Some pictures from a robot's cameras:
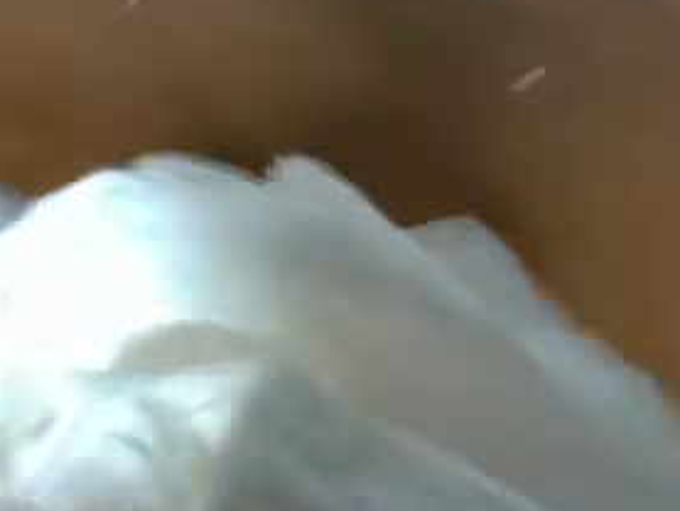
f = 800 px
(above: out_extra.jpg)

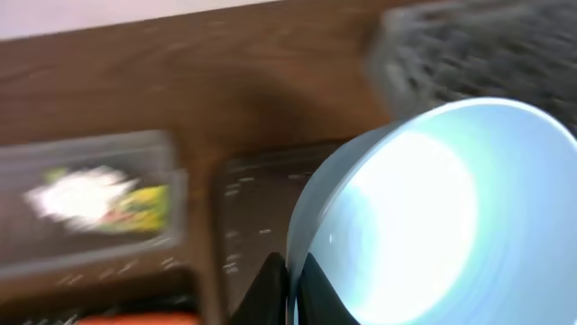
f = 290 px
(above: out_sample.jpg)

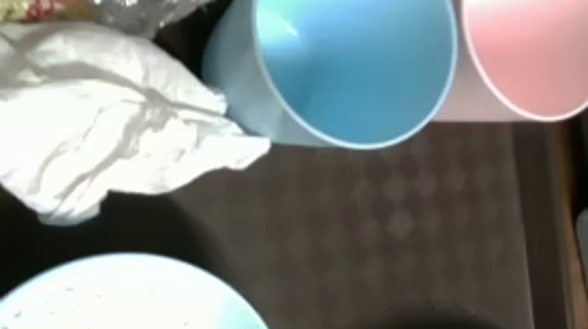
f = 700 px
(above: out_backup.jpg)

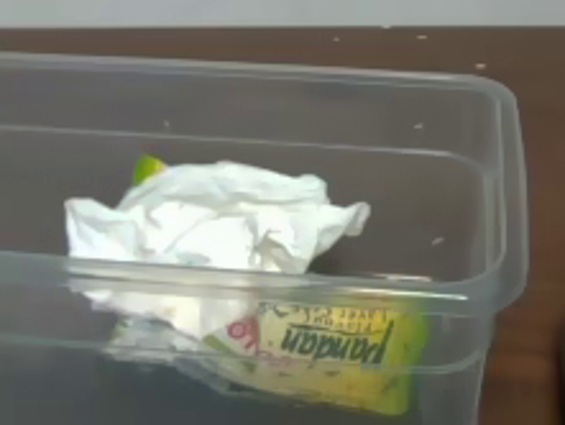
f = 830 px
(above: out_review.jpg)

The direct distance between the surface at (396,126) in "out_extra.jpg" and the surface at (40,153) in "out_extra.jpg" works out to thirteen centimetres.
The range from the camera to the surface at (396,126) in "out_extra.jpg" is thirty centimetres.
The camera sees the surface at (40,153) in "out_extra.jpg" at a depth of twenty-eight centimetres.
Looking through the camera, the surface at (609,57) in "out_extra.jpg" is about thirty-one centimetres away.
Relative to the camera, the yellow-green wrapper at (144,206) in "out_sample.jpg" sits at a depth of thirty-nine centimetres.
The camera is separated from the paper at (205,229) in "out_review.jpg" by thirty-two centimetres.
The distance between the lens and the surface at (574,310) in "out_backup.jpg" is thirty-six centimetres.
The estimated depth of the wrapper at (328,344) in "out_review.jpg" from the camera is twenty-four centimetres.
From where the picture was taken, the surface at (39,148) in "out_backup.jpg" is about twenty-four centimetres away.
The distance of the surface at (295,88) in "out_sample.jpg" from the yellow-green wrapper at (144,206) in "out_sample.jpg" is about twenty-nine centimetres.
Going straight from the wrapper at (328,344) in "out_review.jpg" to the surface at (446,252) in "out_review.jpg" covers thirteen centimetres.
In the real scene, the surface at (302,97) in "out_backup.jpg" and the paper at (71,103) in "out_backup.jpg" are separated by ten centimetres, point to point.
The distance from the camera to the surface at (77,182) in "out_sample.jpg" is thirty-five centimetres.
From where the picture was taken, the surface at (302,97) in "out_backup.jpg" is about thirty centimetres away.
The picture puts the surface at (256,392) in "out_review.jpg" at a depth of twenty-six centimetres.
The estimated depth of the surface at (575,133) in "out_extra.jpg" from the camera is thirty centimetres.
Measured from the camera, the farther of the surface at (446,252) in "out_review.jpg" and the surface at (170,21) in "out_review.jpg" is the surface at (170,21) in "out_review.jpg".
